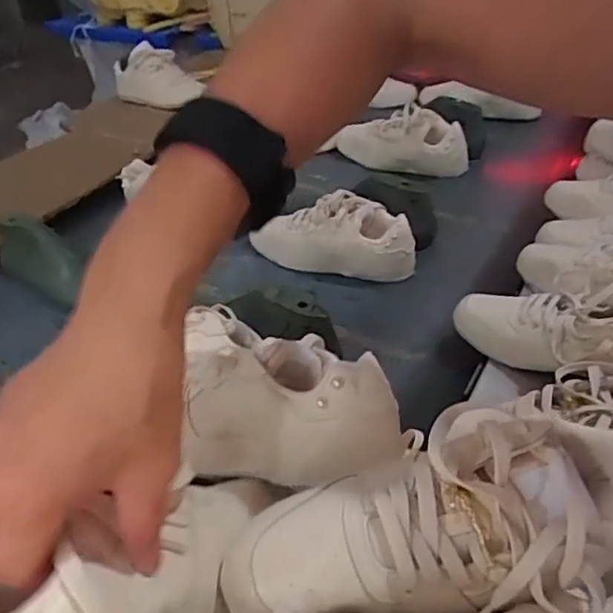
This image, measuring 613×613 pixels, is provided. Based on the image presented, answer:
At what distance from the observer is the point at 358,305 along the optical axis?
798mm

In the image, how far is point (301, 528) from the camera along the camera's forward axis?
0.300 m

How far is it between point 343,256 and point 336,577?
58.6cm

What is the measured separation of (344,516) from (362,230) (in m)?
0.571

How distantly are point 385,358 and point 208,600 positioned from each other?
44.9 centimetres

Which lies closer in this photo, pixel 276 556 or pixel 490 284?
pixel 276 556

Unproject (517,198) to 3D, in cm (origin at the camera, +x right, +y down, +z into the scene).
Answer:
(37.2, -19.0, 102.6)

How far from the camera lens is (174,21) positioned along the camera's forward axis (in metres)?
2.388

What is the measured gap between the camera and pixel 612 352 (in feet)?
1.767

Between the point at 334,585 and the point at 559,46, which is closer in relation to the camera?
the point at 559,46

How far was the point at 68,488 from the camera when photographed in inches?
8.39

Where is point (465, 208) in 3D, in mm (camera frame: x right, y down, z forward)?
(267, -163, 976)

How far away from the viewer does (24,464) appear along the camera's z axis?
0.205 metres

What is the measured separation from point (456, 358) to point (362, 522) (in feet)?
1.382

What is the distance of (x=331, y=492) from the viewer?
0.317m

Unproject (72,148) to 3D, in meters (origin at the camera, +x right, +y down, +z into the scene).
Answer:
(-0.538, -0.362, 1.340)

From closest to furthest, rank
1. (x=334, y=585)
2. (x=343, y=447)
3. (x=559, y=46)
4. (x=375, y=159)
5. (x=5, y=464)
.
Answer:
1. (x=5, y=464)
2. (x=559, y=46)
3. (x=334, y=585)
4. (x=343, y=447)
5. (x=375, y=159)

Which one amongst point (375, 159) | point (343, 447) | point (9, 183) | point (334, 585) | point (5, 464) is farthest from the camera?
point (9, 183)

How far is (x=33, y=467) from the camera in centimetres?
20.6

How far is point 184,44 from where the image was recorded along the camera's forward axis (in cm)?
201.4

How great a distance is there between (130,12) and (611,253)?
7.792ft

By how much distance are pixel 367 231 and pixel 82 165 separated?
80.0 centimetres

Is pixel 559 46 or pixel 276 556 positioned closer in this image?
pixel 559 46
